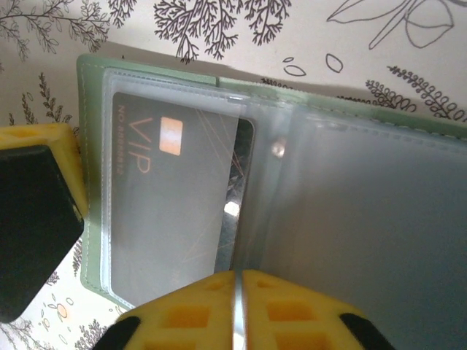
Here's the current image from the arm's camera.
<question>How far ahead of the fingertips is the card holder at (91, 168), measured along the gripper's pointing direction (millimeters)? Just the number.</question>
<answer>42</answer>
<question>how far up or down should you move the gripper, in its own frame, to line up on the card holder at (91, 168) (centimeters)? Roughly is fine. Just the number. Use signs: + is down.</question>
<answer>-2</answer>
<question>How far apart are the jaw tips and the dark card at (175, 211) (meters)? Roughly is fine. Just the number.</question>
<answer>0.03</answer>
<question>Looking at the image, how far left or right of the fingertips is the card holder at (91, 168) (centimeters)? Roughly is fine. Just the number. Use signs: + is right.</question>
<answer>-6</answer>
